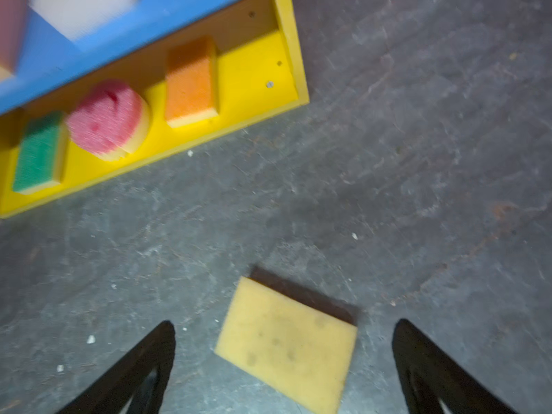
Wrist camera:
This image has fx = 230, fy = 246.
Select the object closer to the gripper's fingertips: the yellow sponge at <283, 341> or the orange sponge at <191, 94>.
yellow sponge
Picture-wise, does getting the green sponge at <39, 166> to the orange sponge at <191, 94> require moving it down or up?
up
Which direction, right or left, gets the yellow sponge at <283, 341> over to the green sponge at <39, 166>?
left
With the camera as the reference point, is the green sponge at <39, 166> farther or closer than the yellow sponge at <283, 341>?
farther
